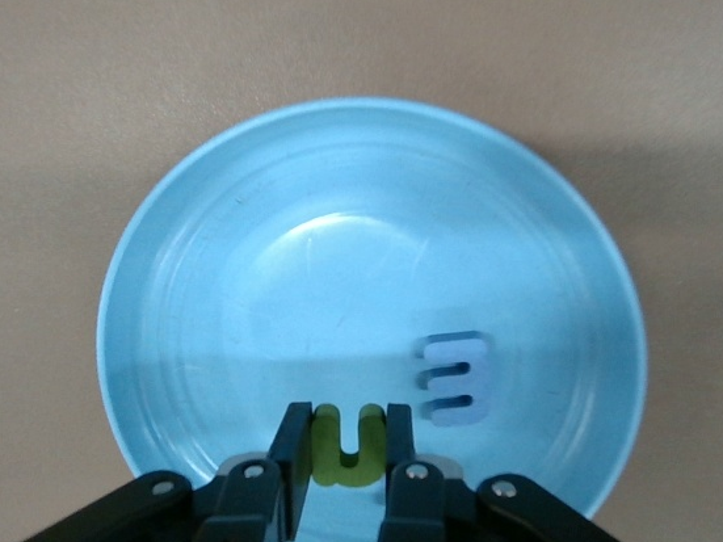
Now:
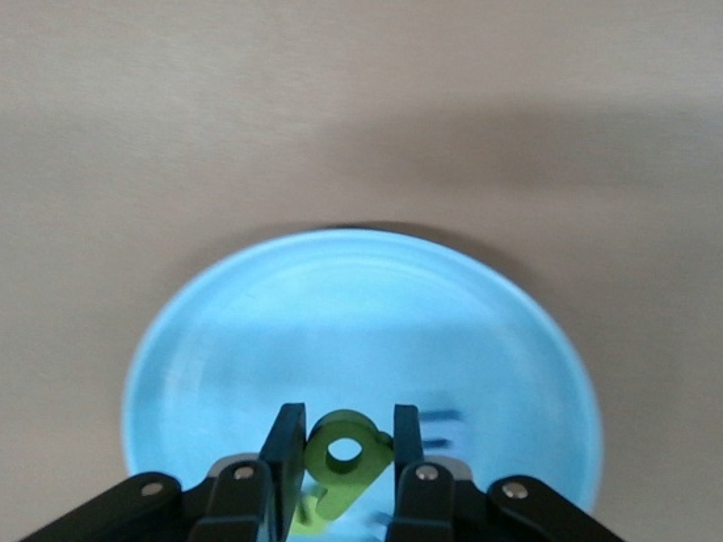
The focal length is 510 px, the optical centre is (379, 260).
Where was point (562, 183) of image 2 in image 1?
[587, 55]
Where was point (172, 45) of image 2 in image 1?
out of view
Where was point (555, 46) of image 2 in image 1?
out of view
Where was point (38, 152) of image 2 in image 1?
[6, 49]
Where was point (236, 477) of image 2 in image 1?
on the gripper
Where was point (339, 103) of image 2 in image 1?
out of view
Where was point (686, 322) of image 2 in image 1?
out of view
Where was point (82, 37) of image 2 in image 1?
out of view
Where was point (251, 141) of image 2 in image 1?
[237, 24]
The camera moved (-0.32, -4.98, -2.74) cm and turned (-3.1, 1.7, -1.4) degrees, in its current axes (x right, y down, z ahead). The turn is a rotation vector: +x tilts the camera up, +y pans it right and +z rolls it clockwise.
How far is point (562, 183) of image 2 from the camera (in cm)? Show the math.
In image 1: (587, 55)
Lens distortion: small
Without the rotation = (587, 55) rotated by (3.1, -1.7, 1.4) degrees = (579, 30)
Disparity in y = 30 - 183 = -153 px
Pixels from centre = 30 - 260 = -230 px
Depth = (focal length * move down - pixels from centre * move ahead) / disparity = (510 * (-4.98) - (-230) * (-2.74)) / (-153) = (-2539.8 - 630.2) / (-153) = -3170 / (-153) = 20.7 cm
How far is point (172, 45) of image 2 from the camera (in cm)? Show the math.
In image 1: out of view, so can't triangulate
Estimated depth ≈ 19.9 cm
